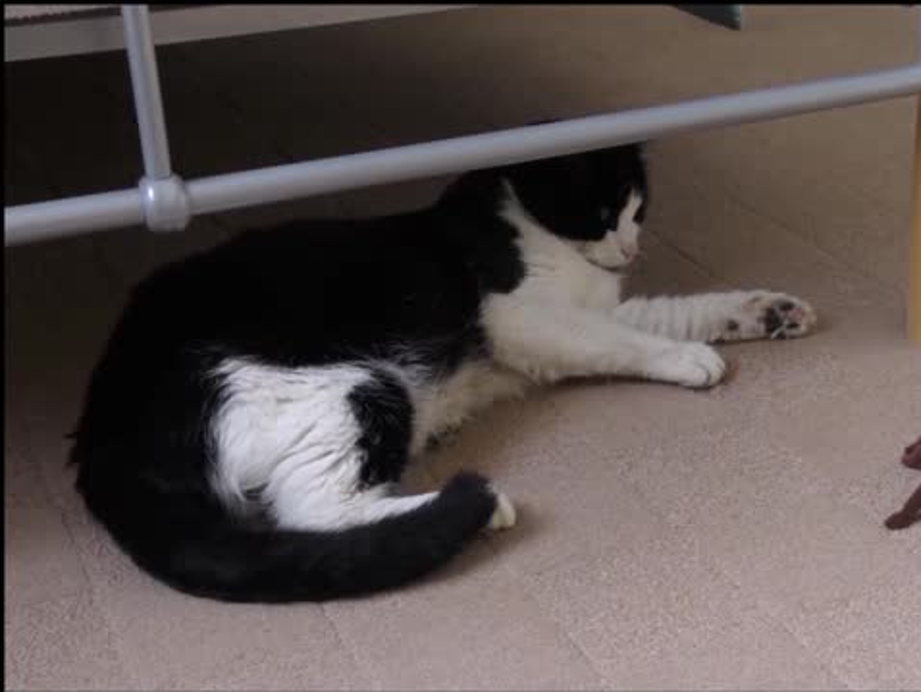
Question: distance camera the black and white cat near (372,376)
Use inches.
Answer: Around 64.2in

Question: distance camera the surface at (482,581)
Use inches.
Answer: Around 60.5in

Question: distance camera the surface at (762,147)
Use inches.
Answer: Around 92.6in

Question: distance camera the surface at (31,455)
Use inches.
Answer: Around 68.0in

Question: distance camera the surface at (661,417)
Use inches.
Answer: Around 69.0in

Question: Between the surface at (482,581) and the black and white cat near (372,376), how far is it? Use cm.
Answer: Around 17.9cm

